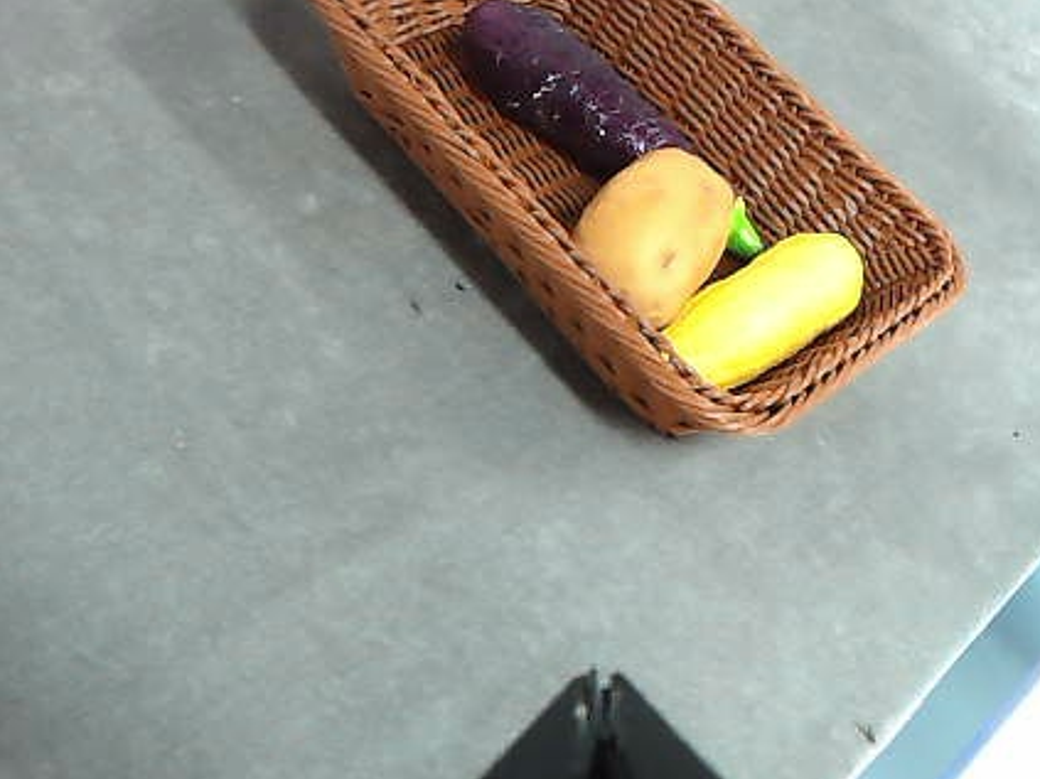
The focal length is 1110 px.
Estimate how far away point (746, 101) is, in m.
0.543
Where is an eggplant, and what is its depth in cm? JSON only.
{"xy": [527, 65], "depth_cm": 51.2}
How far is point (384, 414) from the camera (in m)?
0.424
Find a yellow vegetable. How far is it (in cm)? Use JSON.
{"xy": [753, 318], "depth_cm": 46.2}
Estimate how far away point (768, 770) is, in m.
0.405
